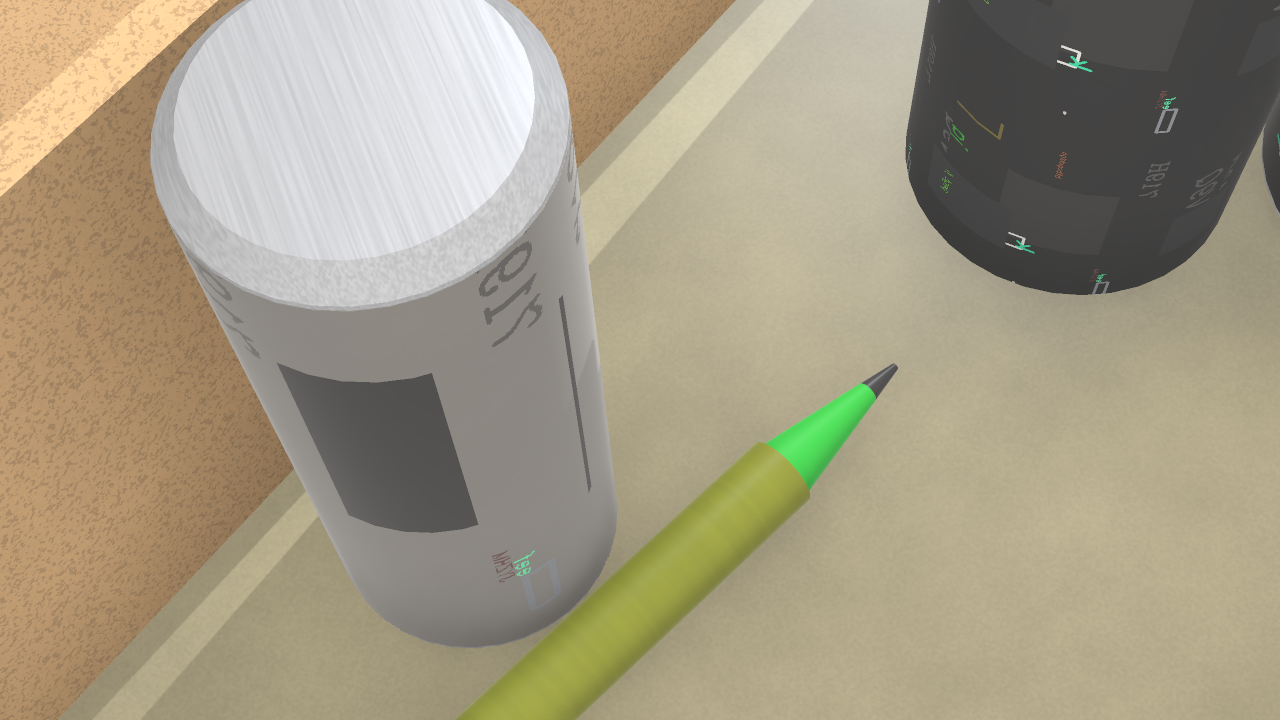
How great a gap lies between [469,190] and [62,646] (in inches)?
5.69

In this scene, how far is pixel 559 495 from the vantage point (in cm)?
27.8

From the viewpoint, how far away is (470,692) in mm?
318

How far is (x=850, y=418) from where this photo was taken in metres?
0.330

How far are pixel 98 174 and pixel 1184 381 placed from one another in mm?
211

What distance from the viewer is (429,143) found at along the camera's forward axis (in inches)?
8.35

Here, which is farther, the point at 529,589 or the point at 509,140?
the point at 529,589

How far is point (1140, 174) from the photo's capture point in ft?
1.011

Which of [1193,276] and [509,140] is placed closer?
[509,140]

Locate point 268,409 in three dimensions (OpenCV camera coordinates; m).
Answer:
(-0.054, 0.007, 0.251)

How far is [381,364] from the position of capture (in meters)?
0.219

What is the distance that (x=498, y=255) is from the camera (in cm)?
21.0

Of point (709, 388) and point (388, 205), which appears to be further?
point (709, 388)

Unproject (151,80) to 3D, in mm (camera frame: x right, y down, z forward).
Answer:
(-68, -39, 240)

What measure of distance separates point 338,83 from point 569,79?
132mm

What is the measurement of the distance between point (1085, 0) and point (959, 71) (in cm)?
4.1

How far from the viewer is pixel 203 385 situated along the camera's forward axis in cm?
29.5
